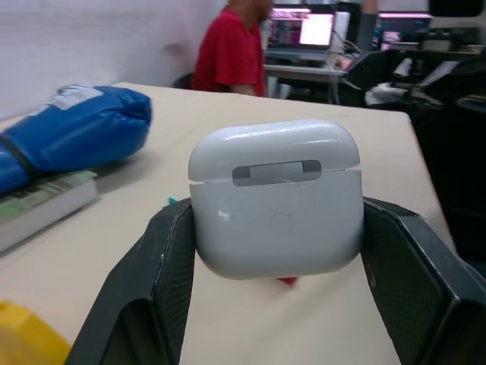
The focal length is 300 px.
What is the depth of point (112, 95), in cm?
40.2
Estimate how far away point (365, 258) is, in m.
0.090
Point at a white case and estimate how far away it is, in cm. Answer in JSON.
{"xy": [289, 222], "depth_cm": 8.6}
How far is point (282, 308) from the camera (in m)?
0.237
